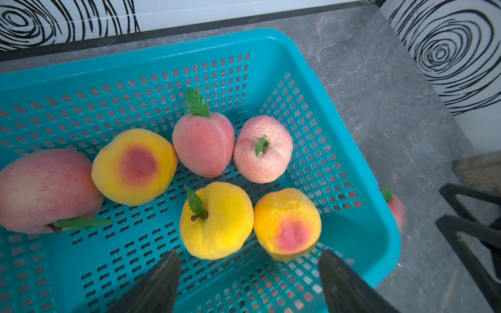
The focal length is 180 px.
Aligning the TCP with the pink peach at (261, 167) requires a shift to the right.
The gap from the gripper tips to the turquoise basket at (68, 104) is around 19.9 cm.
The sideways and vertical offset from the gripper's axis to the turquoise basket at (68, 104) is 16.3 cm left and 5.7 cm up.
